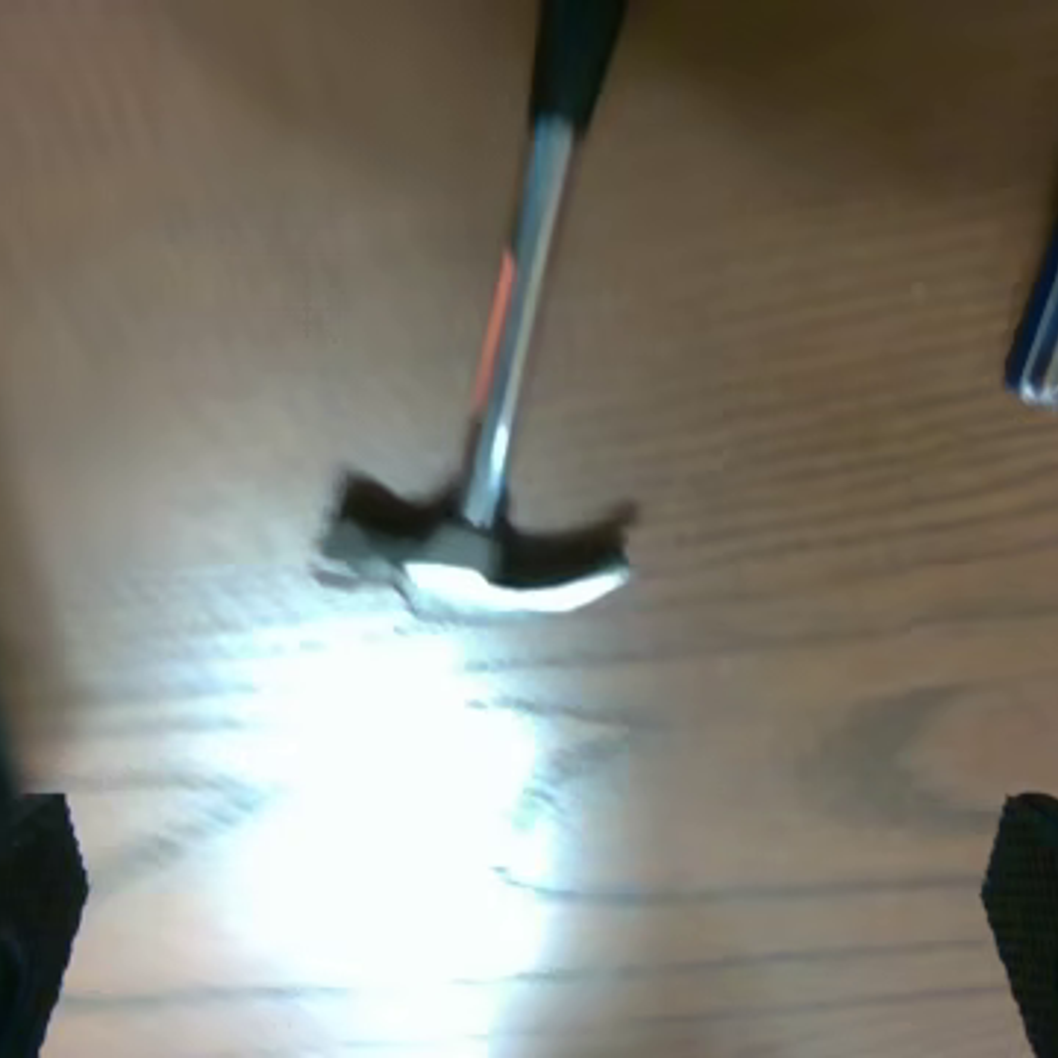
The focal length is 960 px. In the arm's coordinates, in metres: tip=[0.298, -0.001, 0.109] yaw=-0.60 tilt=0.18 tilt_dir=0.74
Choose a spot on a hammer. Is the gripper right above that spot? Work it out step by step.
Hammer: at (439, 548)
Spot straight below the gripper: (505, 541)
Offset right in the picture ≈ -0.015 m
Offset up in the picture ≈ -0.002 m
Picture right, in the arm's axes = (cos(yaw), sin(yaw)) = (cos(-0.60), sin(-0.60)) = (0.825, -0.565)
Picture up, in the arm's axes = (-sin(yaw), cos(yaw)) = (0.565, 0.825)
Move = offset right * picture right + offset up * picture up = -0.015 * (0.825, -0.565) + (-0.002) * (0.565, 0.825) = (-0.014, 0.007) m
New position = tip + move = (0.298, -0.001) + (-0.014, 0.007) = (0.284, 0.006) m
Distance to move = sqrt((-0.014)^2 + 0.007^2) = 0.016 m
Lined up (within 0.02 m)? 0.016 < 0.02, so yes
